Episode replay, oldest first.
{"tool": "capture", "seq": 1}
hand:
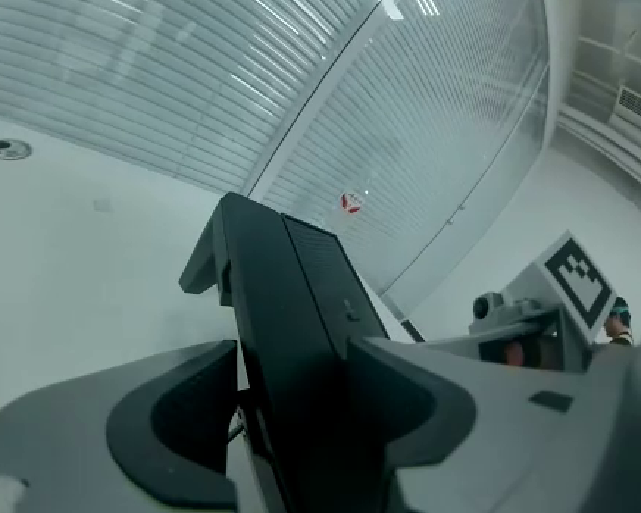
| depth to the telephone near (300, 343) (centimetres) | 9.6 |
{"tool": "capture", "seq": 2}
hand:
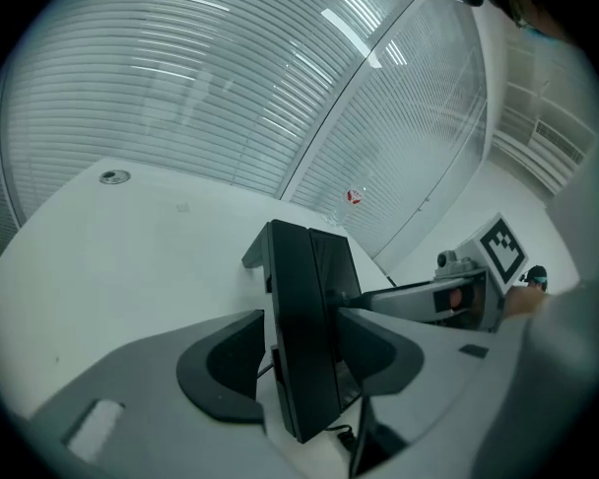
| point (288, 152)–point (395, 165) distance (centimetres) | 53.9 |
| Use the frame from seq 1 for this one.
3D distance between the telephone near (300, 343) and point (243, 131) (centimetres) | 44.1 |
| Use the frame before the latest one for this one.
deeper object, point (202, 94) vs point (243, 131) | point (243, 131) |
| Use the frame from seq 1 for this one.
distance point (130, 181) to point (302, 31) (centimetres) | 42.1 |
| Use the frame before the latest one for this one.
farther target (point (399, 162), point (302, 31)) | point (399, 162) |
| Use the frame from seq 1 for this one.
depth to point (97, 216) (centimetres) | 17.8 |
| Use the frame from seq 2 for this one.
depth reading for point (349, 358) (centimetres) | 7.2 |
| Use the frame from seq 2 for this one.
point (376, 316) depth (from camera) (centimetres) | 6.6 |
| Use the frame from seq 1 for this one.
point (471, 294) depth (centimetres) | 184.4 |
